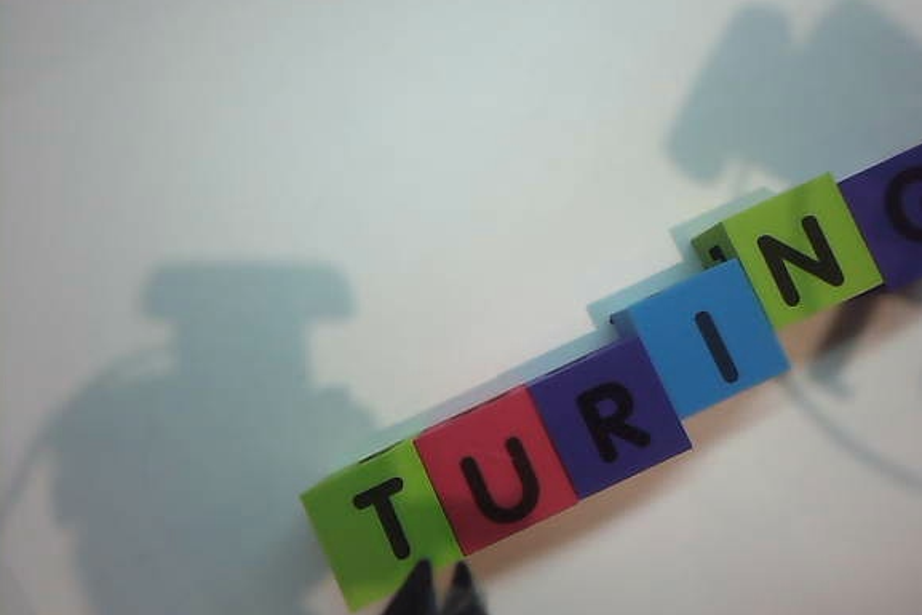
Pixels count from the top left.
How far should the blue block at (705, 329) move left/right, up/down and forward/back, in the camera's frame, to reach where the purple block at (918, 211) is?
Answer:
Right 3.4in, then up 1.9in, then forward 0.1in
Is the blue block at (705, 329) more than 0.99in in width? Answer yes or no.
Answer:
Yes
